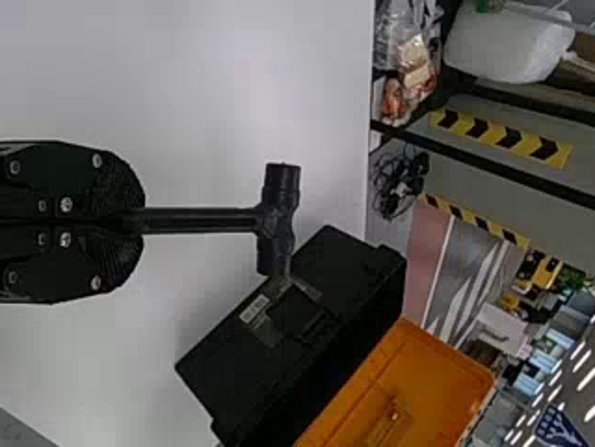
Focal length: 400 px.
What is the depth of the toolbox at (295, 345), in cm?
54.7
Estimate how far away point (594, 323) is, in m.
8.993
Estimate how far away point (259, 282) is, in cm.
62.0
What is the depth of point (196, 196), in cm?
45.3
